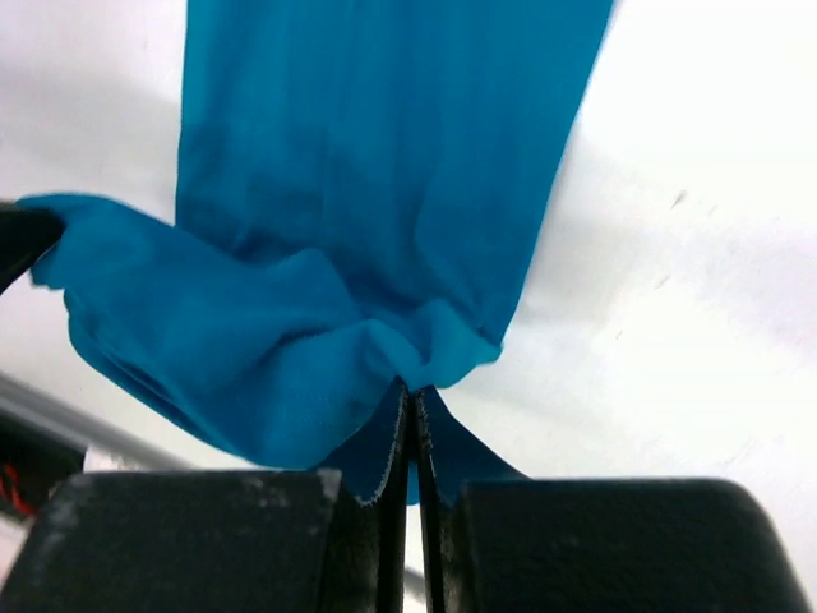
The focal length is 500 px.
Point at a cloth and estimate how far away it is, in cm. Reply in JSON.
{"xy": [370, 146], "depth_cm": 23.6}
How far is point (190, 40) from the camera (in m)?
0.245
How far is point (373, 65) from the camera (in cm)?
22.5
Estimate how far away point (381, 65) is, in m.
0.224
